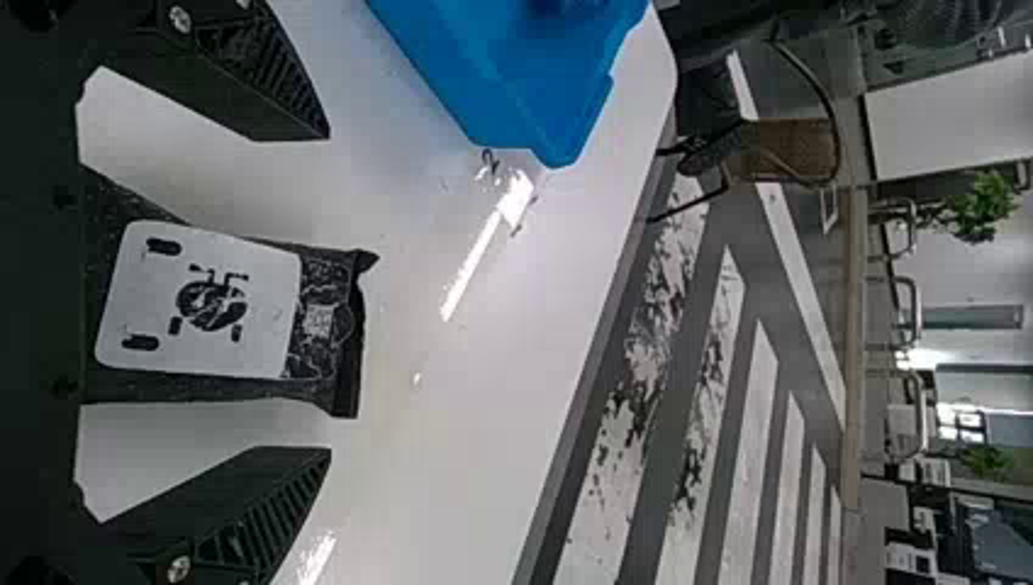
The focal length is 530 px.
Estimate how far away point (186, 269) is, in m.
0.190
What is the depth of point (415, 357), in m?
0.339
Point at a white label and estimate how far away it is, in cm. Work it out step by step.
Position in the image: (205, 286)
Edges: (187, 372), (214, 235)
Span in the image = sqrt((214 - 187)^2 + (372 - 235)^2) = 140 px
Physical span ≈ 5.1 cm
Distance from the camera = focal length * physical span / span in the image = 530 * 5.1 / 140 = 19.3 cm
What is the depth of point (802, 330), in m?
4.636
